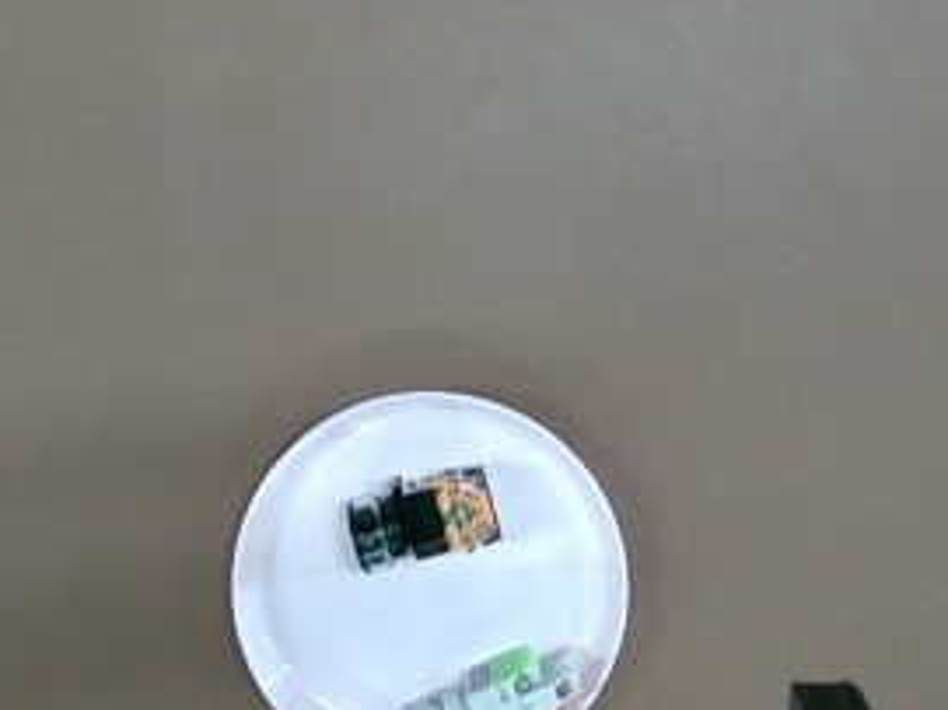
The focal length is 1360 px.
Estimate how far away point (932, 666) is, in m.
0.64
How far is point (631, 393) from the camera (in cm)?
64.3
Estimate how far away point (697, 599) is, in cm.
64.4
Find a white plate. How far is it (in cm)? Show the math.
Location: (344, 645)
Edges: (235, 616), (622, 561)
Span in the image = sqrt((622 - 235)^2 + (616 - 561)^2) = 391 px
Physical span ≈ 18.4 cm
Distance = focal length * physical span / span in the image = 1360 * 18.4 / 391 = 64.0 cm
